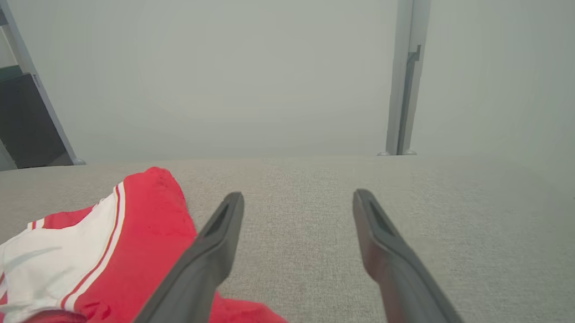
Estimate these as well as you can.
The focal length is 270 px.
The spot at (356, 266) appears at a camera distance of 24 centimeters.
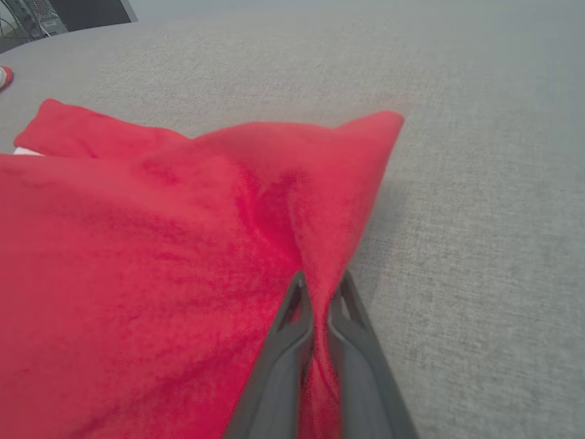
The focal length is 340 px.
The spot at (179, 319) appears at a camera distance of 11 centimeters.
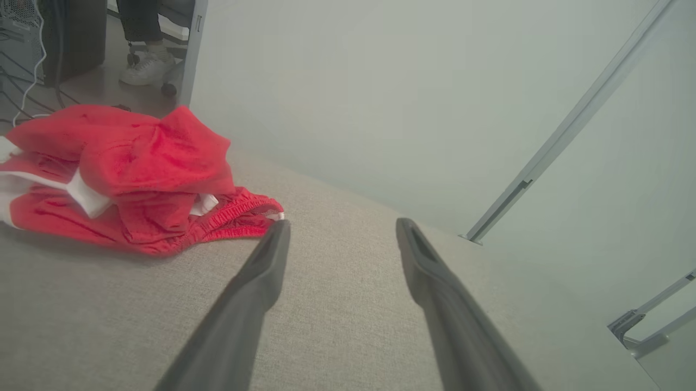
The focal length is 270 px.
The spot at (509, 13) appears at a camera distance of 62 centimeters.
